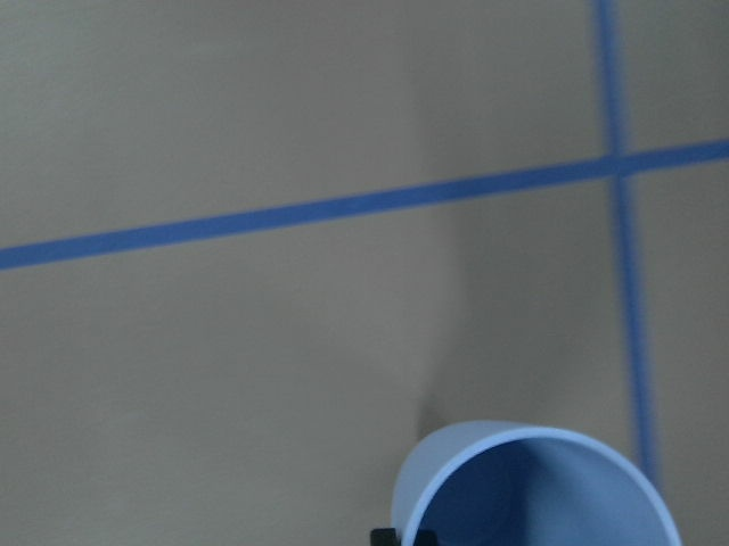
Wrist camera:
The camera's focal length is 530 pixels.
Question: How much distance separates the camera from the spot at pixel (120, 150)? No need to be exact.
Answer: 251 millimetres

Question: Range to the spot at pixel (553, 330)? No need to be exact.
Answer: 256 millimetres

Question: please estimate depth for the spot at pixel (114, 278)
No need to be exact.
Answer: 252 millimetres

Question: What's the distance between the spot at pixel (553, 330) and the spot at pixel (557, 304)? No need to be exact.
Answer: 13 millimetres

